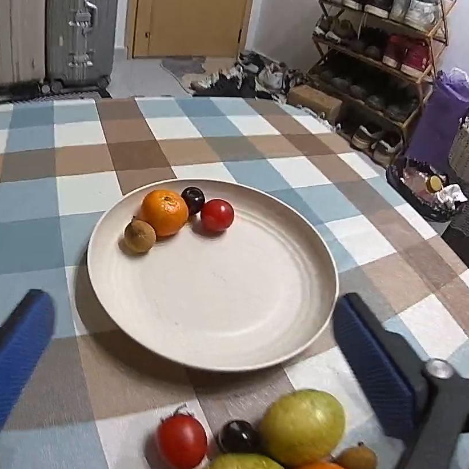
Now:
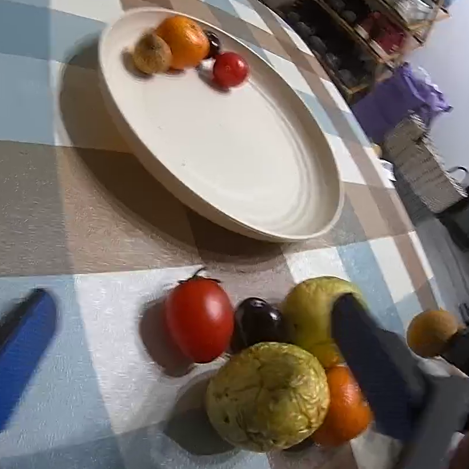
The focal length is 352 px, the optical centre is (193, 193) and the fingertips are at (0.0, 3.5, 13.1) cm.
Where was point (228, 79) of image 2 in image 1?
[215, 226]
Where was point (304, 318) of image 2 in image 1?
[271, 434]
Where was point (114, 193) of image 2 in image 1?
[123, 361]
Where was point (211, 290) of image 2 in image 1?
[187, 424]
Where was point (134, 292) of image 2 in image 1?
[140, 428]
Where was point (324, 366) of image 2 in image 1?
[286, 466]
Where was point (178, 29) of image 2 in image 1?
[155, 207]
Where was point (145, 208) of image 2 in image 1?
[147, 367]
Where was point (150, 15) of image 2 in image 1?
[134, 198]
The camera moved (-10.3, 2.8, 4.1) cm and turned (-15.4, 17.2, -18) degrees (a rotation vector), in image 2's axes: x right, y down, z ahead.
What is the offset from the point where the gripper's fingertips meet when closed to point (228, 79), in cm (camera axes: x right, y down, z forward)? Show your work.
In image 1: (215, 226)
Lens distortion: small
Without the rotation = (215, 226) rotated by (15.4, -17.2, 18) degrees = (112, 119)
Parallax in x = 112 − 228 = -116 px
Pixels from centre = 112 − 193 = -81 px
Depth = (focal length × move right − pixels from centre × move ahead) ÷ parallax = (352 × (-10.3) − (-81) × 4.1) ÷ (-116) = (-3625.6 − (-332.1)) ÷ (-116) = -3293.5 ÷ (-116) = 28.4 cm
Right of the camera ≈ 2.9 cm
Down from the camera ≈ -9.6 cm
Offset = (right, down, depth) − fingertips = (2.9, -9.6, 28.4) − (0.0, 3.5, 13.1) = (2.9, -13.1, 15.3) cm
Would the fingertips close on that exact spot? no
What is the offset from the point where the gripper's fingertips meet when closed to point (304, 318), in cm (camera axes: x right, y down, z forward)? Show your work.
In image 1: (271, 434)
Lens distortion: significant, but it mostly cancels in the depth
Without the rotation = (271, 434) rotated by (15.4, -17.2, 18) degrees = (107, 311)
Parallax in x = 107 − 304 = -197 px
Pixels from centre = 107 − 193 = -86 px
Depth = (focal length × move right − pixels from centre × move ahead) ÷ parallax = (352 × (-10.3) − (-86) × 4.1) ÷ (-197) = (-3625.6 − (-352.6)) ÷ (-197) = -3273 ÷ (-197) = 16.6 cm
Right of the camera ≈ 5.7 cm
Down from the camera ≈ 6.4 cm
Offset = (right, down, depth) − fingertips = (5.7, 6.4, 16.6) − (0.0, 3.5, 13.1) = (5.7, 2.9, 3.5) cm
Would the fingertips close on that exact spot? no
